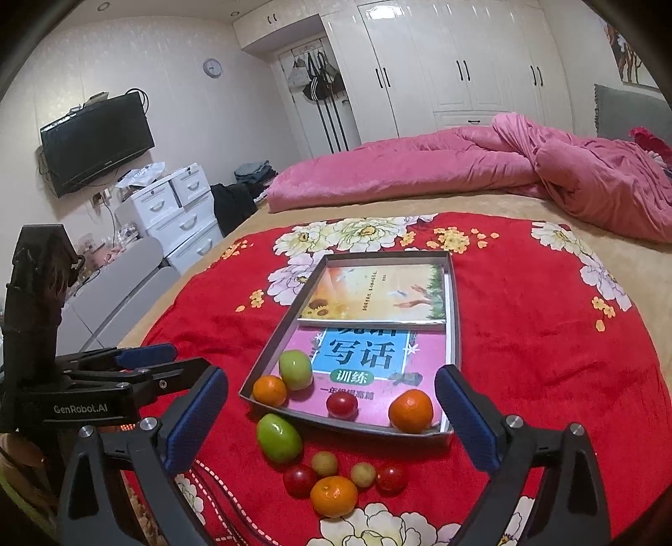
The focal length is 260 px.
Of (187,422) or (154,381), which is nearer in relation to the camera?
(187,422)

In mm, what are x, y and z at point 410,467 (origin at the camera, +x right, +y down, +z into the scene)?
(69, 155, 185)

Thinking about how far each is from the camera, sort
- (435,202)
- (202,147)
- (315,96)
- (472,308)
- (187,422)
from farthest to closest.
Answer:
(315,96)
(202,147)
(435,202)
(472,308)
(187,422)

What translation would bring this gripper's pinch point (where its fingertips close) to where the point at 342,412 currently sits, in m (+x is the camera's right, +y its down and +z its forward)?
(0.008, 0.077, 0.100)

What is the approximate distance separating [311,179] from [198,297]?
0.556 meters

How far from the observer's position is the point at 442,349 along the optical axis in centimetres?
27.8

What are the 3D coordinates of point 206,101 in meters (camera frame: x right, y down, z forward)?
(-1.151, -1.743, 1.634)

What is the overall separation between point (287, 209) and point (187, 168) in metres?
0.970

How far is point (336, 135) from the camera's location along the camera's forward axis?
2.907m

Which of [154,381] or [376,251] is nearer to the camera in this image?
[154,381]

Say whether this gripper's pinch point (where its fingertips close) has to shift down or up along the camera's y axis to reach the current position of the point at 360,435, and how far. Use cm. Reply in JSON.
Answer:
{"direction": "down", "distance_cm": 9.2}

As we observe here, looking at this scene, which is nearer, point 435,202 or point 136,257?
point 435,202

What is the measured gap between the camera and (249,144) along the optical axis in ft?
7.425

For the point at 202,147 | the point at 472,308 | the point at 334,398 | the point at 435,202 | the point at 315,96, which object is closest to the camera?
the point at 334,398

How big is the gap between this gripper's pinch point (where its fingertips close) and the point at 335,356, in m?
0.188

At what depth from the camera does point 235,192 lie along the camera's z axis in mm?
1601

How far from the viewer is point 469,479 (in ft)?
0.501

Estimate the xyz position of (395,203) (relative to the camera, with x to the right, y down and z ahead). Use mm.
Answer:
(178, -260, 692)

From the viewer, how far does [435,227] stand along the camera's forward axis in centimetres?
49.0

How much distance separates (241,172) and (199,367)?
2.408m

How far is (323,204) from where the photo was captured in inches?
31.48

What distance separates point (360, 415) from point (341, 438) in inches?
1.21

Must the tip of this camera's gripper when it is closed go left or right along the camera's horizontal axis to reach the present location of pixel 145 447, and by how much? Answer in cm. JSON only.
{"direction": "left", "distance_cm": 5.7}

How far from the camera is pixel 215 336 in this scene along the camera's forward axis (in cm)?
39.5

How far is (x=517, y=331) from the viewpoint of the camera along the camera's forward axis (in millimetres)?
252

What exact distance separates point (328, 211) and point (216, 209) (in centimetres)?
111.5

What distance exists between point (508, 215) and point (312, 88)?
317.5cm
